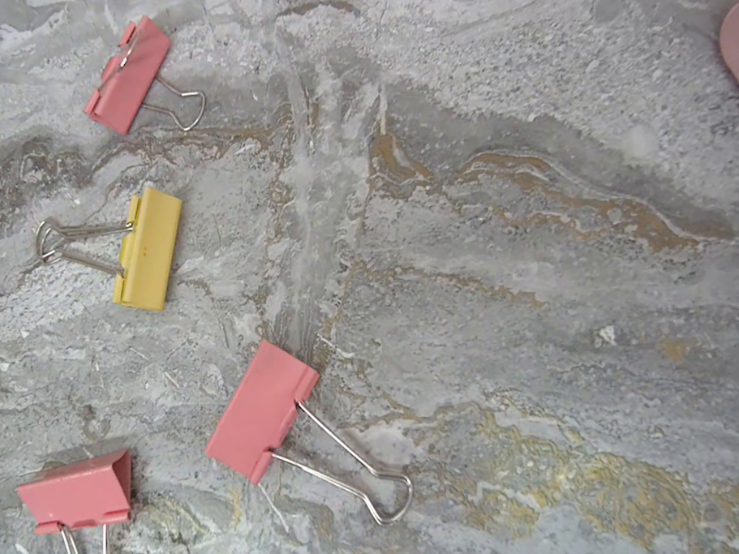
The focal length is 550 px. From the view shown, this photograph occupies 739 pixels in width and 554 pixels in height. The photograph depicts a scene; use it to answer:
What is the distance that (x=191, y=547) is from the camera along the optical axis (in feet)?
0.744

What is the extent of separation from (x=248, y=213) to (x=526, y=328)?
12.8 centimetres

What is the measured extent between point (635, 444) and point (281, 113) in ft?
0.637

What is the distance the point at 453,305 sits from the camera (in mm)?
243

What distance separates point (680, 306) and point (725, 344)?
0.018 meters

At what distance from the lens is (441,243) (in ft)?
0.816

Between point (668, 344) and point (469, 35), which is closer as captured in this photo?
point (668, 344)

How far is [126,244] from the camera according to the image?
0.245m

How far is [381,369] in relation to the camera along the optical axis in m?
0.239

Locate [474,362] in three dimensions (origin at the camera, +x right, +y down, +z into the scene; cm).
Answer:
(4.0, 3.3, 23.8)

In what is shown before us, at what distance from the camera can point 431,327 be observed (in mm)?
242

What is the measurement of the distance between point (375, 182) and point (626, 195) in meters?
0.097

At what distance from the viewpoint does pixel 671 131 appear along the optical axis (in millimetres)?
253

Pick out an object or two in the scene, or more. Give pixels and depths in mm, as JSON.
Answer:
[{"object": "table", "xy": [494, 248], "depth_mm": 247}, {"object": "loose yellow clip", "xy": [149, 248], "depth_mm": 237}, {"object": "loose pink clip", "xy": [263, 412], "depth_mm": 224}]

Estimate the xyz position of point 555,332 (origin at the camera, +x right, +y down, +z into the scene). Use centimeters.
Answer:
(6.9, 2.1, 24.0)

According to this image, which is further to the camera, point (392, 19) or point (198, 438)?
point (392, 19)

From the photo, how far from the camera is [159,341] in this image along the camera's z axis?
0.805ft
